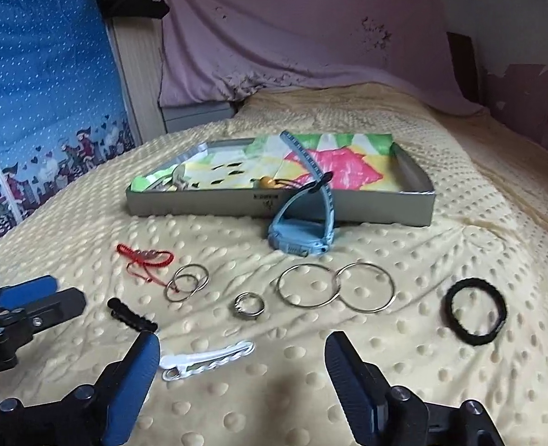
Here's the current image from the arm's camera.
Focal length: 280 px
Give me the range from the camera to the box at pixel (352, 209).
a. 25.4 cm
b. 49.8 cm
a. 25.4 cm
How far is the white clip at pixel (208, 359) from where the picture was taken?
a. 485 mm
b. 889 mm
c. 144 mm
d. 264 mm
c. 144 mm
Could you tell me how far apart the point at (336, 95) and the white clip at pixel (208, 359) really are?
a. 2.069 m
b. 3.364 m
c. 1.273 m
c. 1.273 m
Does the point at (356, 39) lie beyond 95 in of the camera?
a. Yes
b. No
b. No
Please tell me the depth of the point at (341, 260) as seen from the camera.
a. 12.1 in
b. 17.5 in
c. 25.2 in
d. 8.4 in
d. 8.4 in
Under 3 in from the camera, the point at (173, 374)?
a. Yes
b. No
b. No
